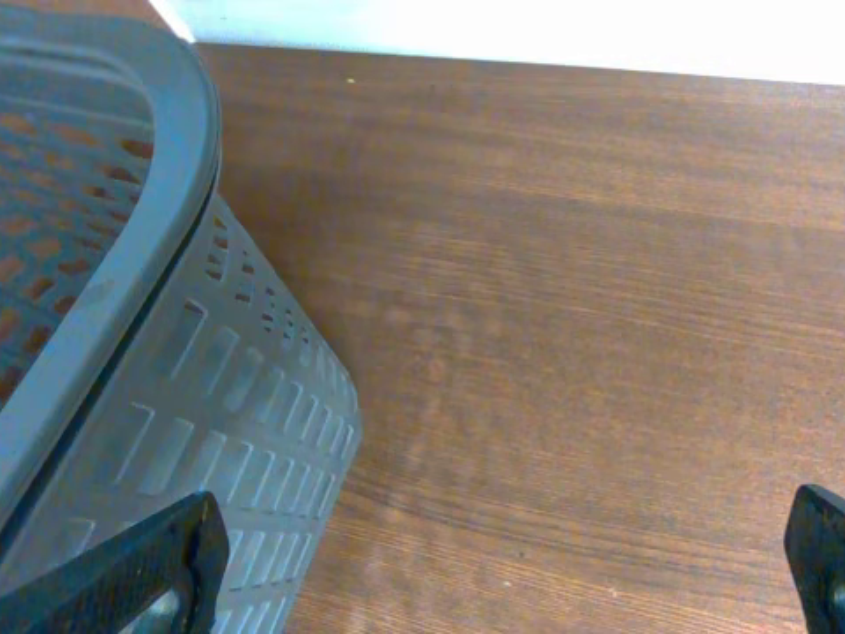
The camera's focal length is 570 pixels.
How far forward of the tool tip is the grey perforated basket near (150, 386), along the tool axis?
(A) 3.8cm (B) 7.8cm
(B) 7.8cm
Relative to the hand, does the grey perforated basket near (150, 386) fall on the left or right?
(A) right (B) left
(B) left
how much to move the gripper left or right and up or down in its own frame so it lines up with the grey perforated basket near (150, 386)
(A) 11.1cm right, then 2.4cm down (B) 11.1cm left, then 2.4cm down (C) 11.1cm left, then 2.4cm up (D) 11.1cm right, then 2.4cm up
(B) 11.1cm left, then 2.4cm down
